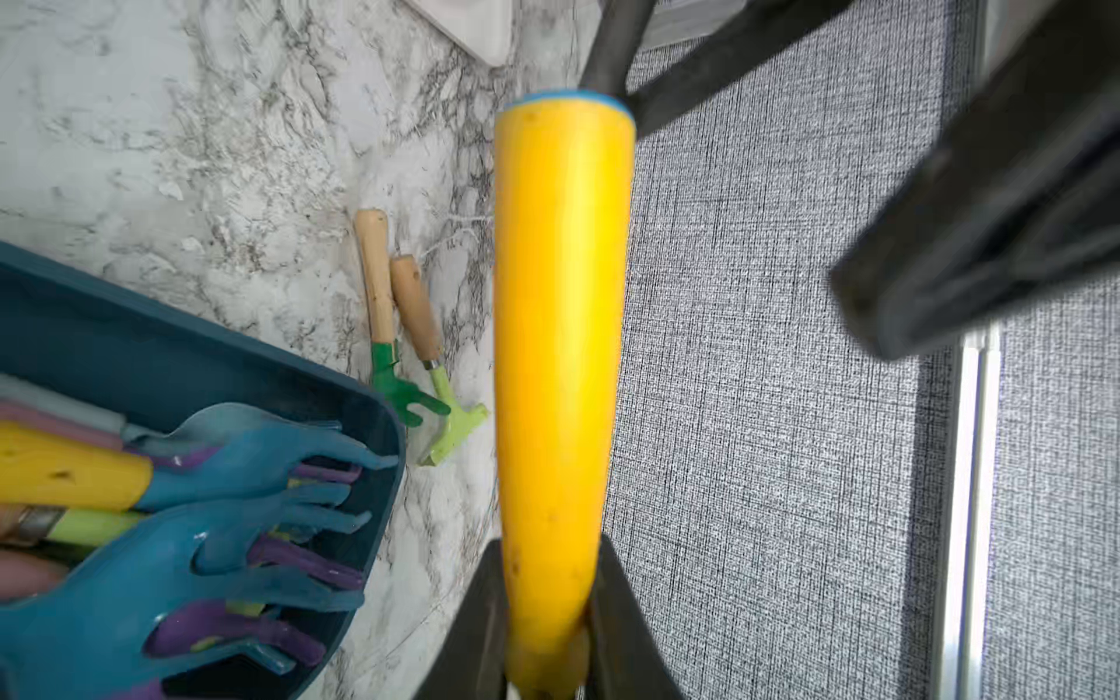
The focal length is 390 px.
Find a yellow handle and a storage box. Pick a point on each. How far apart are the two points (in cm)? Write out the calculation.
Yellow handle: pixel (558, 364), depth ≈ 6.0 cm
Storage box: pixel (153, 339), depth ≈ 16.7 cm
Difference in the image plane ≈ 17.0 cm
Depth difference = 16.7 - 6.0 = 10.7 cm
Distance = √(difference in the image plane² + depth difference²) = √(17.0² + 10.7²) = 20.1 cm
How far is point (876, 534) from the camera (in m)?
0.483
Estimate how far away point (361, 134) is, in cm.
28.6
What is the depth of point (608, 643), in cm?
6.3
